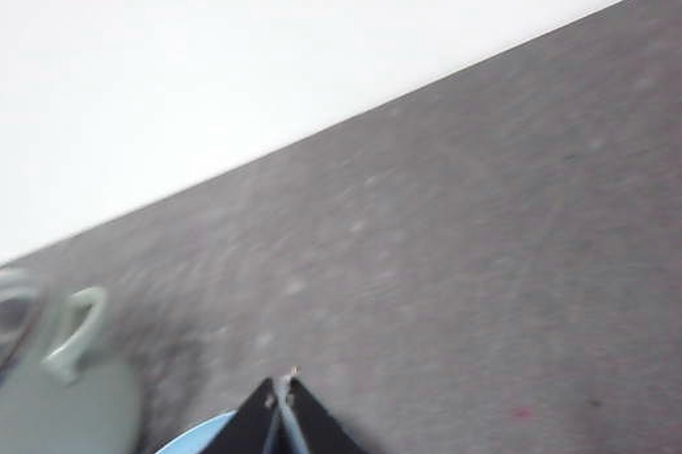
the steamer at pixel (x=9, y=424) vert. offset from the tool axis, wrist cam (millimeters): down: 129
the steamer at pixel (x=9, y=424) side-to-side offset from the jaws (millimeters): left: 155
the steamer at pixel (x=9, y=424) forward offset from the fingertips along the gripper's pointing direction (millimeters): 173
